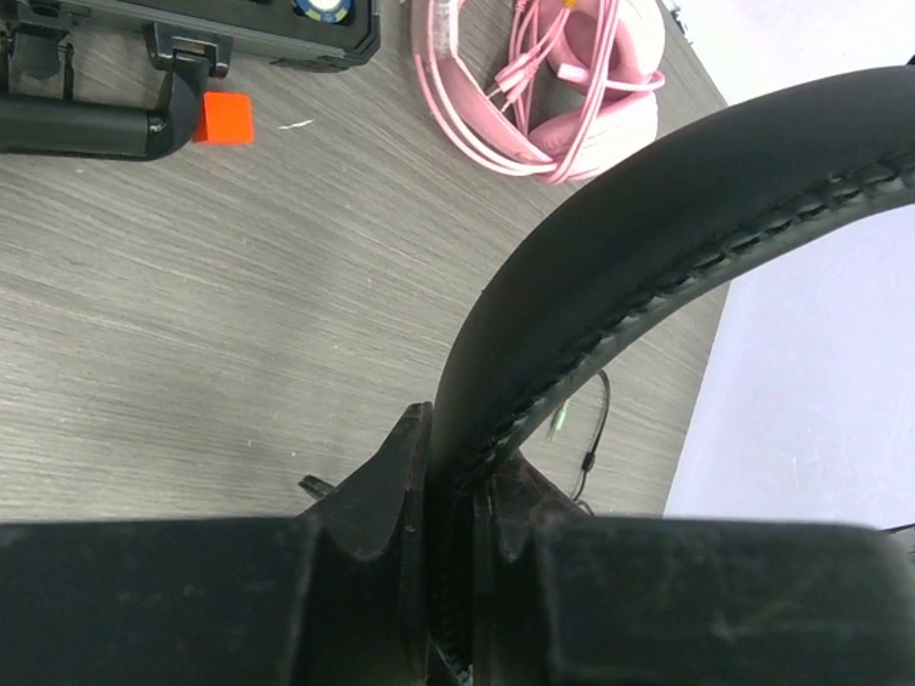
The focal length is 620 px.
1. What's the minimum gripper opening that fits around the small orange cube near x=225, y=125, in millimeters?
roughly 27 mm
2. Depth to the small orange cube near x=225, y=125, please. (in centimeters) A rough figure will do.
roughly 33 cm
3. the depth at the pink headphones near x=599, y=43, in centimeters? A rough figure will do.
roughly 44 cm
